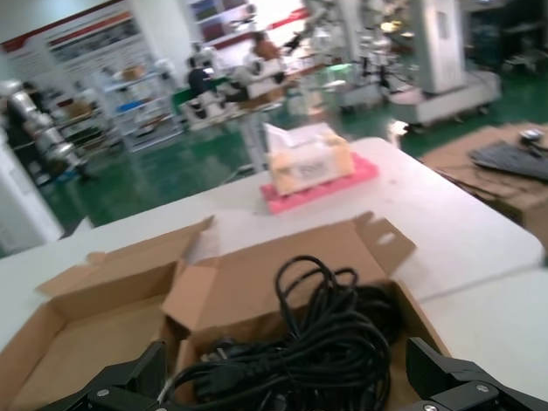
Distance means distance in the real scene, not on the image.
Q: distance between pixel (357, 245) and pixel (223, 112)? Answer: About 1.67 m.
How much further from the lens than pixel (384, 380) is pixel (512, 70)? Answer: Looks like 2.84 m.
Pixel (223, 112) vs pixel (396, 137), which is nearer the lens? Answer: Should be pixel (223, 112).
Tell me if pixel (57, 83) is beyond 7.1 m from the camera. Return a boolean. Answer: False
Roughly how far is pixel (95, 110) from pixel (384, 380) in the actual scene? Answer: About 5.77 m, straight-line.
